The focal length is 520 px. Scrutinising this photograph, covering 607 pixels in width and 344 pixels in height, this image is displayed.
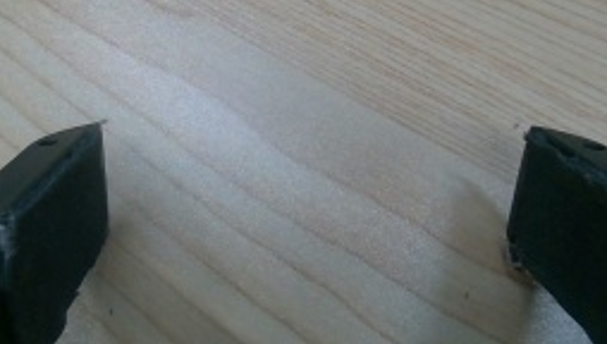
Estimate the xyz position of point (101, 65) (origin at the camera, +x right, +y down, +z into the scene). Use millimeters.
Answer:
(-47, -25, 116)

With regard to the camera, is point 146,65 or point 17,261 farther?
point 146,65

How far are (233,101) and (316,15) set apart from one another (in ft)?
0.103

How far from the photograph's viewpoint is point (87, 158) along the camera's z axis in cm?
7.9

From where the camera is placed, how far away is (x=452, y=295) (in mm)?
102

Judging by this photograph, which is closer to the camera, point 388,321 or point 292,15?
point 388,321

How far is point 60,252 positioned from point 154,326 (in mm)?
29

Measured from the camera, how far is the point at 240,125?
0.113 m

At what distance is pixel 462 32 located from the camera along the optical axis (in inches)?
5.00

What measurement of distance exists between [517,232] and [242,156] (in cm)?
5.5

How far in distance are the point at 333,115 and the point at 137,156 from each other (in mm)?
43

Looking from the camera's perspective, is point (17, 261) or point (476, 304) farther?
point (476, 304)

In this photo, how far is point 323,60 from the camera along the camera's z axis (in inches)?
4.75

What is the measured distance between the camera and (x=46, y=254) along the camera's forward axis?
0.224ft

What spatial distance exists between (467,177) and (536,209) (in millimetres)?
26

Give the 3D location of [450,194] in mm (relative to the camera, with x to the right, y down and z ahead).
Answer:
(30, 4, 110)

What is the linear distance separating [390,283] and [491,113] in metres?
0.045

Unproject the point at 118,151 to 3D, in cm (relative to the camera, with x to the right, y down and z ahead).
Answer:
(-3.9, -0.4, 10.8)

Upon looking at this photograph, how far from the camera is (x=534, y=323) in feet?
0.333

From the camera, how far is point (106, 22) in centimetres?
12.1

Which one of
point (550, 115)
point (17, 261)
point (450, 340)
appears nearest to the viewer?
point (17, 261)

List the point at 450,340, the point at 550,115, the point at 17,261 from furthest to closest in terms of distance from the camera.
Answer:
the point at 550,115, the point at 450,340, the point at 17,261

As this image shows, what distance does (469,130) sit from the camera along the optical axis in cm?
11.6
